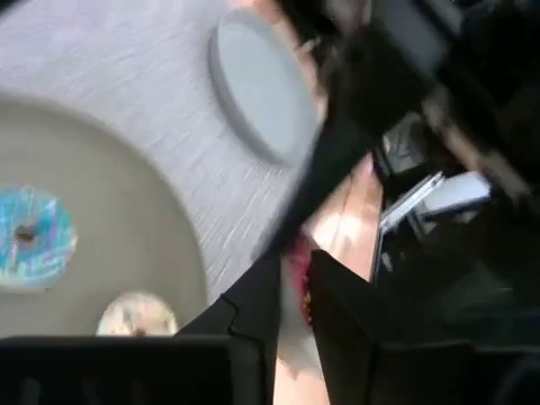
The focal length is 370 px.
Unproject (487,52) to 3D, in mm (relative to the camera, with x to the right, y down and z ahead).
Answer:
(59, -41, 99)

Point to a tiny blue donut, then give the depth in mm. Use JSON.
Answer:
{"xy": [17, 234], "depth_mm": 170}

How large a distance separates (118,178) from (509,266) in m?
0.214

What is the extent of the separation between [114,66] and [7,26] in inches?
2.77

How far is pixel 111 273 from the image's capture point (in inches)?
8.55

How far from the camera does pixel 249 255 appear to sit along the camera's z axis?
33.5 centimetres

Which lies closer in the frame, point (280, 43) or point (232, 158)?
point (232, 158)

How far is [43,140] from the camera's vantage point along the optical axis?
20.3 centimetres

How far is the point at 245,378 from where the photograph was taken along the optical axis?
0.043 metres

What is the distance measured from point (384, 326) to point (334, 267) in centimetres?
3.0

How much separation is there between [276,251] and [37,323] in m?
0.141

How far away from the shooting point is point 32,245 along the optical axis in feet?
0.568

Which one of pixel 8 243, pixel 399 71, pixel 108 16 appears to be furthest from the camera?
pixel 108 16

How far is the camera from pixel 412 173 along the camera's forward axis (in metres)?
0.713

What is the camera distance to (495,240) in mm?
118

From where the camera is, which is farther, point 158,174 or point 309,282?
point 158,174

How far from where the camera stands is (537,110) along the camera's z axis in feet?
0.327

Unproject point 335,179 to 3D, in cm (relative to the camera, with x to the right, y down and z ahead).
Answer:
(2.1, -0.7, 11.5)
